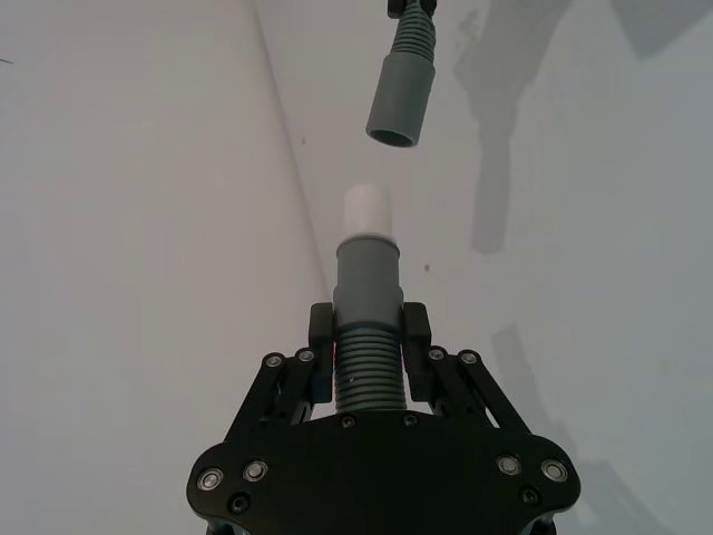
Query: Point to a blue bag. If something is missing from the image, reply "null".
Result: null
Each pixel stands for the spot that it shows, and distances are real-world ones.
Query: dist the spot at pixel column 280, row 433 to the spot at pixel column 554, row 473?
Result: Approximately 0.069 meters
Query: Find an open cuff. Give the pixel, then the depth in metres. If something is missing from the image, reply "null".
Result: column 401, row 107, 0.188 meters
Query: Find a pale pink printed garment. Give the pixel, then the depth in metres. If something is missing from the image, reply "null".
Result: null
